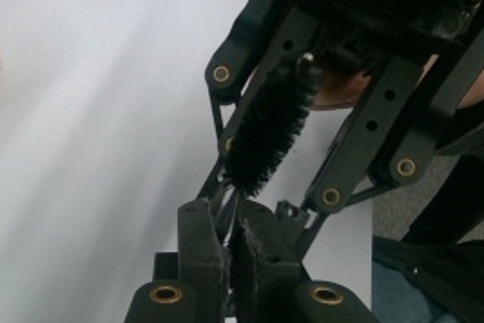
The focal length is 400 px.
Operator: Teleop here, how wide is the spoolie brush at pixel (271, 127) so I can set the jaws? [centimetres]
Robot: 1.3 cm
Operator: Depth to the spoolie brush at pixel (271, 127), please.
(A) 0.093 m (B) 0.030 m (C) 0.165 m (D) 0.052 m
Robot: A
